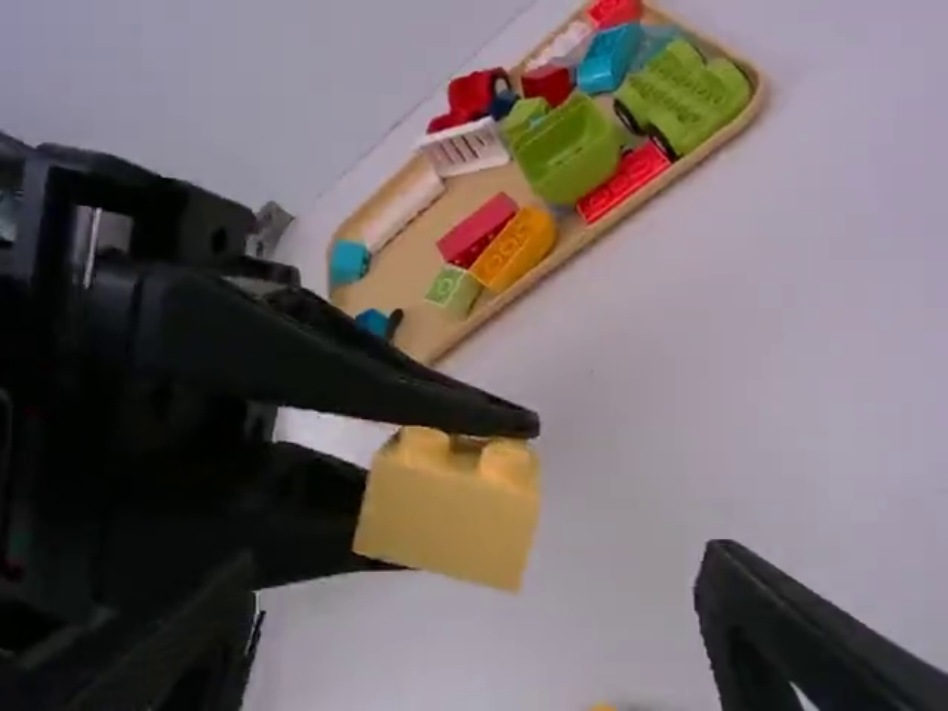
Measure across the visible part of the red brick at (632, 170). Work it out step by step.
Physical size ≈ 6.5 cm
Edge pixels: (579, 210), (663, 149)
Size in pixels = sqrt((663 - 579)^2 + (210 - 149)^2) = 104 px
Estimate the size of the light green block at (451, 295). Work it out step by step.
Physical size ≈ 3.2 cm
Edge pixels: (443, 309), (466, 272)
Size in pixels = sqrt((466 - 443)^2 + (309 - 272)^2) = 44 px
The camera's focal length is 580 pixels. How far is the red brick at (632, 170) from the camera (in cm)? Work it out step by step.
Depth = focal length * physical size / size in pixels = 580 * 6.5 / 104 = 36.2 cm
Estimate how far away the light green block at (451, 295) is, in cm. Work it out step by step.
Depth = focal length * physical size / size in pixels = 580 * 3.2 / 44 = 42.2 cm
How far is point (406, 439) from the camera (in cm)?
11.0
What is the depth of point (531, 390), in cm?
36.8
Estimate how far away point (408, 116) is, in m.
0.703
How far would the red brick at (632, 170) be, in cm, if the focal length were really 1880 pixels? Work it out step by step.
Depth = focal length * physical size / size in pixels = 1880 * 6.5 / 104 = 117.5 cm
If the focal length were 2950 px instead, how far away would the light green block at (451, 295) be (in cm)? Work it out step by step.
Depth = focal length * physical size / size in pixels = 2950 * 3.2 / 44 = 214.5 cm
